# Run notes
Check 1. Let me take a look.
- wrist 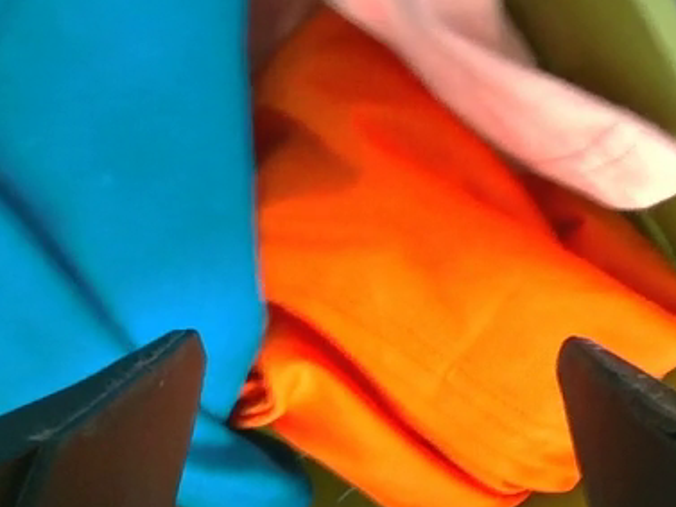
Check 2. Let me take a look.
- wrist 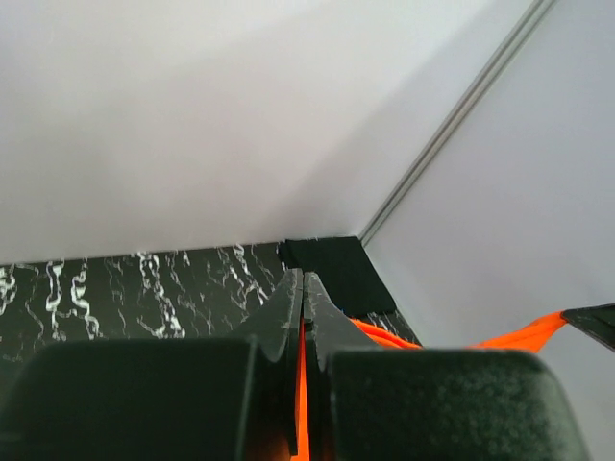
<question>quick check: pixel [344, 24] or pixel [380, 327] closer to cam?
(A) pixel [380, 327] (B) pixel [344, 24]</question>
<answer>(B)</answer>
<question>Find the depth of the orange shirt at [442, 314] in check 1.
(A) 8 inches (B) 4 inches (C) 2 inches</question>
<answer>(A)</answer>
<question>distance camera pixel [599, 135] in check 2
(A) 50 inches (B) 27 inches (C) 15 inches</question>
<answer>(B)</answer>
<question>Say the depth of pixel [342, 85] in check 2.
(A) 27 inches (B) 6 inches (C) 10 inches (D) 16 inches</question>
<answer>(A)</answer>
